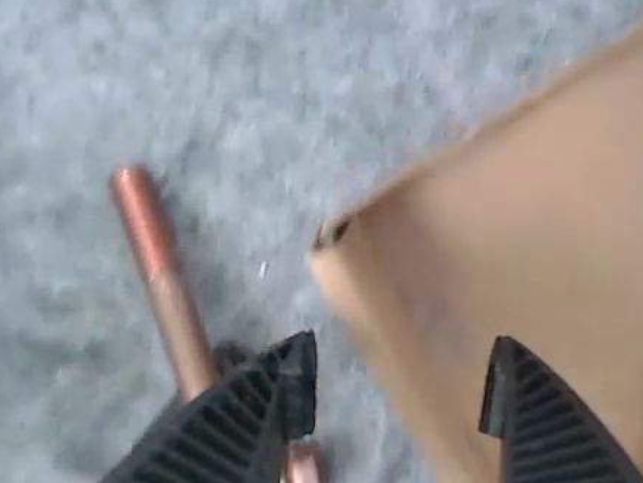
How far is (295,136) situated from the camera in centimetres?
17.7

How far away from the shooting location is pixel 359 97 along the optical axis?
17.5 cm

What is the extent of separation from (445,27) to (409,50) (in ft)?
0.037

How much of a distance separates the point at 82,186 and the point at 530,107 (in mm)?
122

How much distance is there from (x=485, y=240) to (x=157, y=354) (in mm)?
96

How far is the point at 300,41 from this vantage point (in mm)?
174

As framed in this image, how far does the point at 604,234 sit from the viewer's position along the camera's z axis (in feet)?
0.592

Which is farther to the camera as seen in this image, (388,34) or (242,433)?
(388,34)

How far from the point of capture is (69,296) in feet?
0.605

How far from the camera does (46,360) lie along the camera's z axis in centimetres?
18.7

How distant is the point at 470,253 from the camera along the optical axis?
18.1cm

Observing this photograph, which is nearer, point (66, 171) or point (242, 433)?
point (242, 433)

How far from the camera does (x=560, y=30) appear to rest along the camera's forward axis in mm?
172

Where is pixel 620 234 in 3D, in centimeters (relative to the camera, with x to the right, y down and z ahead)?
(8.3, -0.2, 18.0)

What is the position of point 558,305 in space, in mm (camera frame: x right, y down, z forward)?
(67, 18, 183)

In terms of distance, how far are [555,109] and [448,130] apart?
3.0 cm

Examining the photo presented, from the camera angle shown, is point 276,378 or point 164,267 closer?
point 276,378

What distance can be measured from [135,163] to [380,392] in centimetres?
9.2

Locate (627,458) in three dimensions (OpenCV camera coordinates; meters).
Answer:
(0.043, 0.031, 0.092)

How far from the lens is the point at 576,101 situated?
175 millimetres

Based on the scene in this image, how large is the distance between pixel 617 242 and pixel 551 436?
99mm
